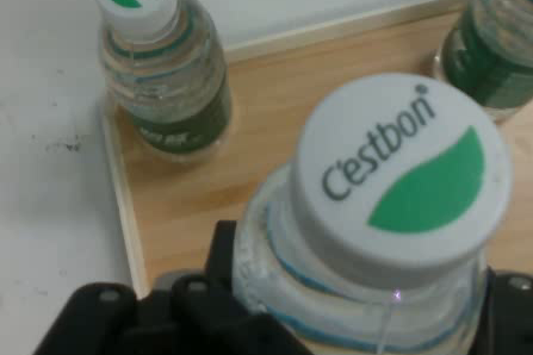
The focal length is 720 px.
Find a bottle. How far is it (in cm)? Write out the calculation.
Location: (160, 53)
Endpoints: (104, 70), (217, 39)
Apparent size = √((217 − 104)² + (70 − 39)²) = 117 px
Real size ≈ 5.5 cm
Distance from the camera = focal length × real size / apparent size = 720 × 5.5 / 117 = 33.8 cm
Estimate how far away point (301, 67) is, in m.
0.47
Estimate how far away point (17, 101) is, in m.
0.48
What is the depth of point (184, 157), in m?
0.43
